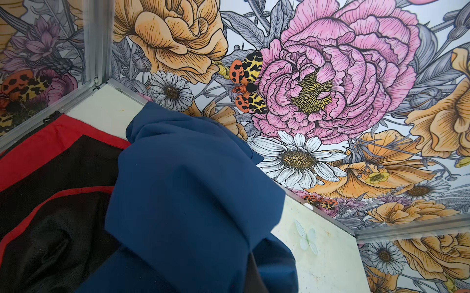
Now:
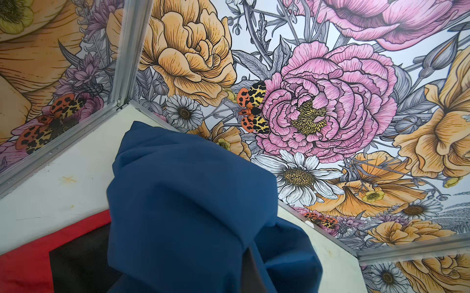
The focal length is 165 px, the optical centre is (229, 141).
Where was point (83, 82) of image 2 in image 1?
[41, 56]
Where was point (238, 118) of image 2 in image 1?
[231, 97]
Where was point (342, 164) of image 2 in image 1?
[346, 145]
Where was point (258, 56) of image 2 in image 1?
[252, 18]
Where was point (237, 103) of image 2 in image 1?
[229, 79]
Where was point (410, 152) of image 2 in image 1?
[424, 131]
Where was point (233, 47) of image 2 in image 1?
[222, 8]
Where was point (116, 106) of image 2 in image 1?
[94, 86]
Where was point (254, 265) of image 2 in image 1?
on the gripper
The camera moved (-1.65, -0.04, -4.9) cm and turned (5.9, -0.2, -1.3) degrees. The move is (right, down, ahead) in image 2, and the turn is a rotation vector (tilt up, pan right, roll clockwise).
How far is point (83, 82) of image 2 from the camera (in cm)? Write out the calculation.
Match in image 1: (41, 56)
Lens distortion: small, but non-square pixels can throw off triangulation
Depth by eye ≈ 37.5 cm
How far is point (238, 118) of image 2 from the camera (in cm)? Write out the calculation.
Match in image 1: (231, 97)
Lens distortion: small
With the camera's turn undone = (231, 97) rotated by (-5.9, 0.2, 1.3) degrees = (232, 115)
Parallax in x = 232 - 238 = -6 px, too small to triangulate
Depth by eye ≈ 51.5 cm
